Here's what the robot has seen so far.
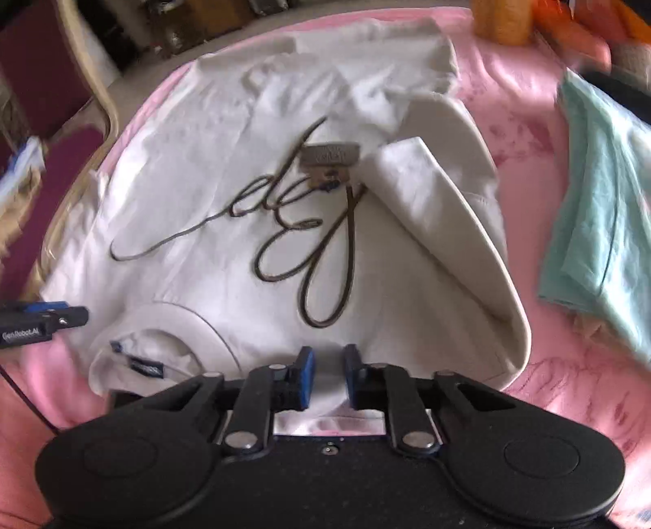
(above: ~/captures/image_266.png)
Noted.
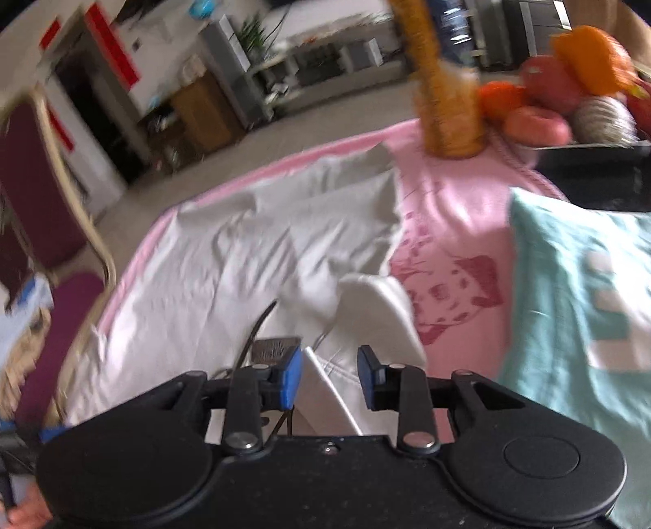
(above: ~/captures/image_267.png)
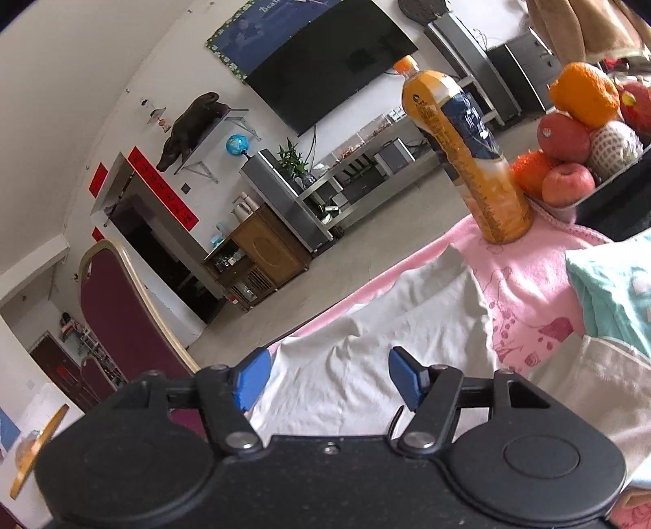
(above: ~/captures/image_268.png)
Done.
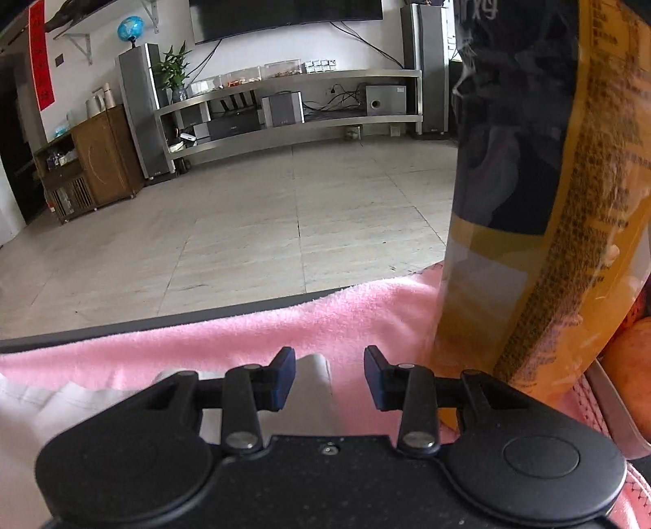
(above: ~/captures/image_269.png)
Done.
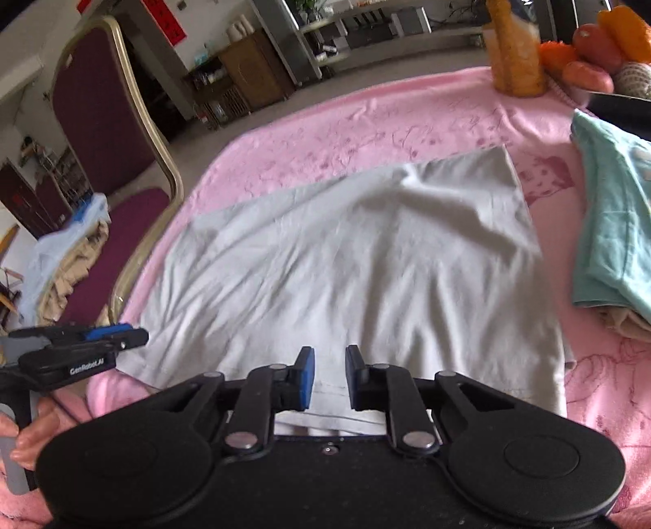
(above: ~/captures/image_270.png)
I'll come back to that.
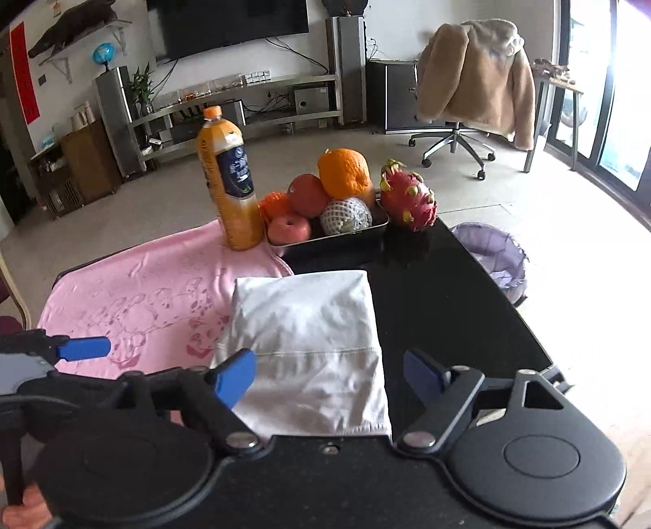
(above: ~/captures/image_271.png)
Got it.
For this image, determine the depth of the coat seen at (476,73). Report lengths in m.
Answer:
About 1.12 m from the camera.
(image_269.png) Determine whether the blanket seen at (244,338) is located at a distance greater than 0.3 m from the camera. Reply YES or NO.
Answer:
NO
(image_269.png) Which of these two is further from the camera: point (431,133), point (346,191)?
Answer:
My answer is point (431,133).
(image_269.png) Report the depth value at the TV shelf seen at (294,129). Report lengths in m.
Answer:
It's about 1.67 m away.
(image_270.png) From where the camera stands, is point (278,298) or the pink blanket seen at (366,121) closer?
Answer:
Should be point (278,298).
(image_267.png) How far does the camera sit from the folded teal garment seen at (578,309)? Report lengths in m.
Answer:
Roughly 0.14 m from the viewpoint.
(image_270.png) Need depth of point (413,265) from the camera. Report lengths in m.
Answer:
The depth is 0.23 m.
